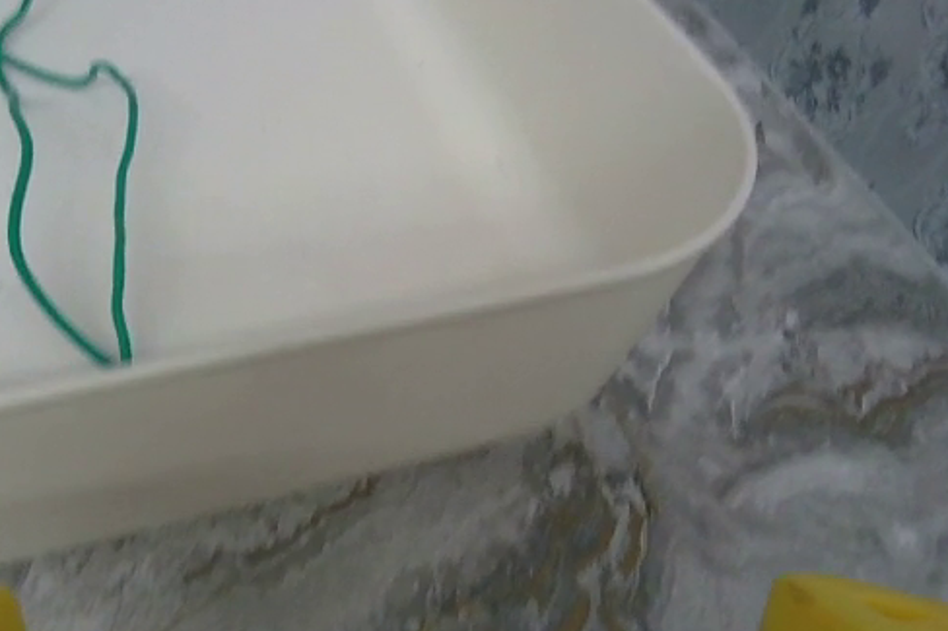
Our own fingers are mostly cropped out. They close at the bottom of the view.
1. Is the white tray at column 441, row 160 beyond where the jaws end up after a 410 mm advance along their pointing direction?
No.
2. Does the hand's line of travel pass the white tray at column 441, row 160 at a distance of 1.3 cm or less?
No.
